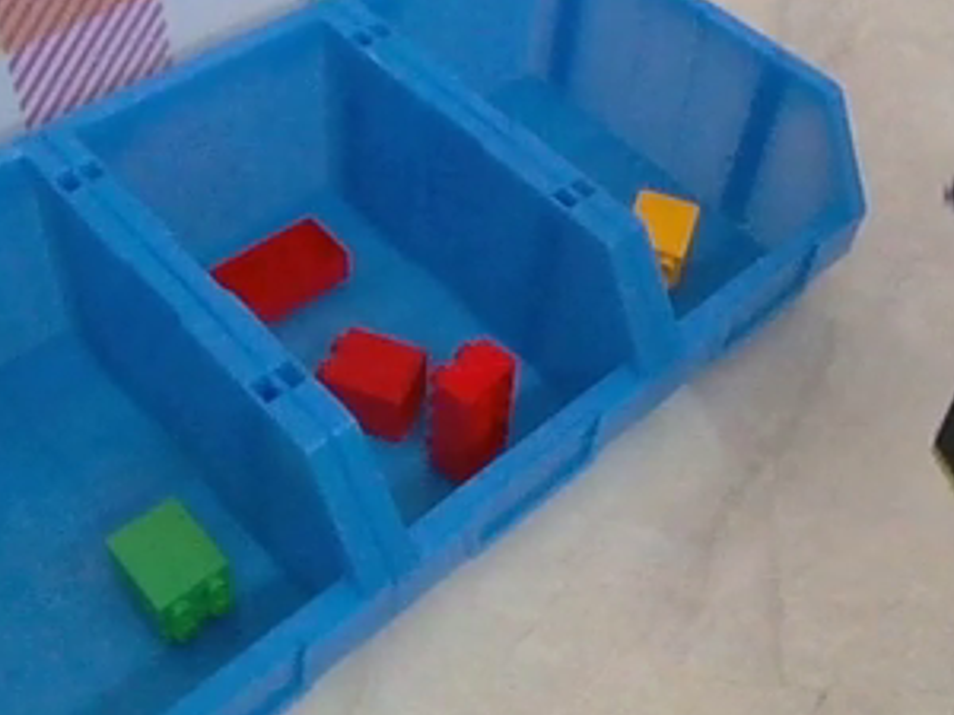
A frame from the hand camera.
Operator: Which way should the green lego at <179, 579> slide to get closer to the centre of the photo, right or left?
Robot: Right
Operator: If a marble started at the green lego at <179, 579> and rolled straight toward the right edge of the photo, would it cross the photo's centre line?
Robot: Yes
